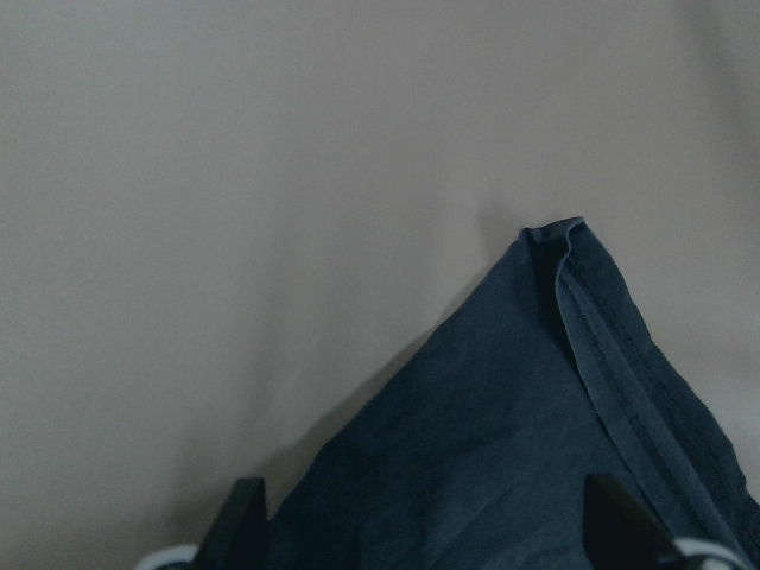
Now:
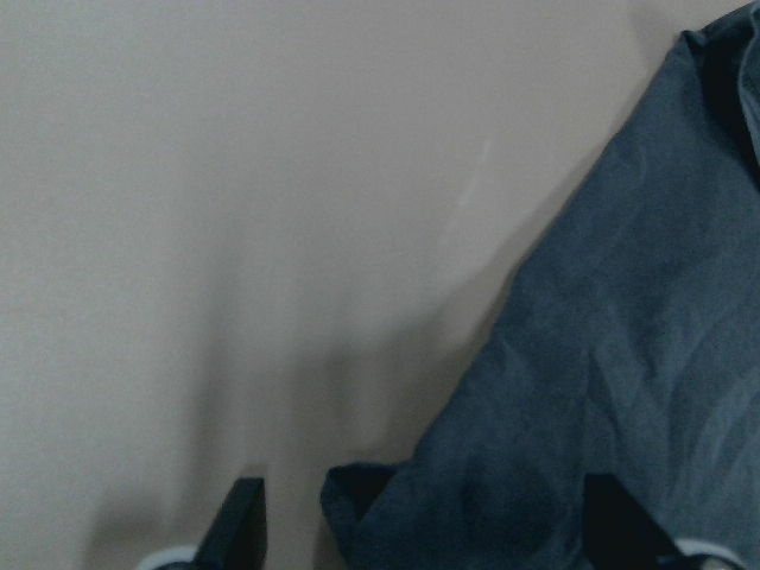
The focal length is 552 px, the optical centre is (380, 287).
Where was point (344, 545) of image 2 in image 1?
out of view
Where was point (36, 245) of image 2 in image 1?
out of view
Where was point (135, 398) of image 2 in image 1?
out of view
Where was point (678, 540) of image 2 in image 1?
out of view
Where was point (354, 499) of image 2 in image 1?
out of view
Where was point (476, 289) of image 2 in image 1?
hidden
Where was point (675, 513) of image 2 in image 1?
out of view
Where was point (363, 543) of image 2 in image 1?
out of view
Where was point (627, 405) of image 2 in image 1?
out of view
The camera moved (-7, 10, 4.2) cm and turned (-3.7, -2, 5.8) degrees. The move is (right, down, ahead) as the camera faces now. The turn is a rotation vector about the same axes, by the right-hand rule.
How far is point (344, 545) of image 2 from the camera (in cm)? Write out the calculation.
In image 1: out of view, so can't triangulate
Depth ≈ 16.4 cm
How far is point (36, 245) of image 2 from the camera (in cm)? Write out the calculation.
In image 1: out of view, so can't triangulate
Depth ≈ 14.2 cm
